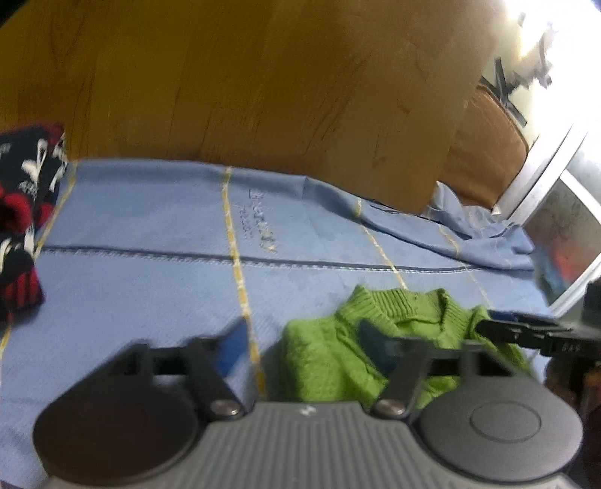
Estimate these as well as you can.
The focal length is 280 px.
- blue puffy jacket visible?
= No.
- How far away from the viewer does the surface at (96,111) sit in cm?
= 16.8
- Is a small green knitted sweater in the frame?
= Yes.
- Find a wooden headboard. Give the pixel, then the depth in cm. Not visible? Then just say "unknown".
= (263,94), 22.8 centimeters
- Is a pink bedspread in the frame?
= No.
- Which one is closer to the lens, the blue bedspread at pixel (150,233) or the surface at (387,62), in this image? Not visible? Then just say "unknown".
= blue bedspread at pixel (150,233)
